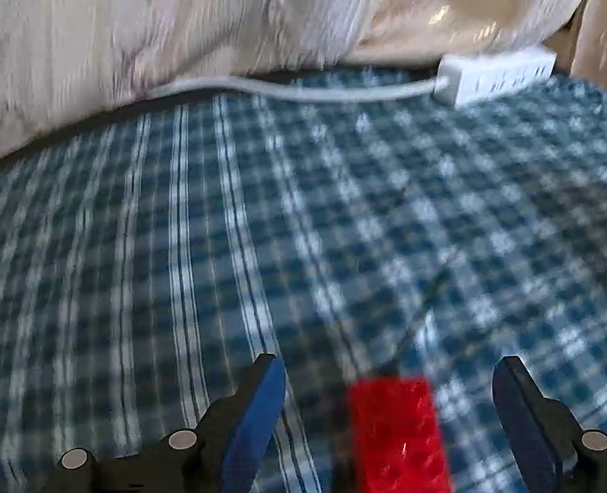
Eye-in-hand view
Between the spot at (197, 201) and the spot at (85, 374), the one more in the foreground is the spot at (85, 374).
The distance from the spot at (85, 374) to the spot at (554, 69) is 62.5 cm.
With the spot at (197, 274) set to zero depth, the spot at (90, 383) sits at -4.5 cm.
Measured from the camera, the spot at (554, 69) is 44.2 cm away.
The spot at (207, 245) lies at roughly 23.9 cm from the camera.
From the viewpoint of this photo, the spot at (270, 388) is 10.4 cm away.
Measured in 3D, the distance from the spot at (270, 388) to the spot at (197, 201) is 19.0 cm.
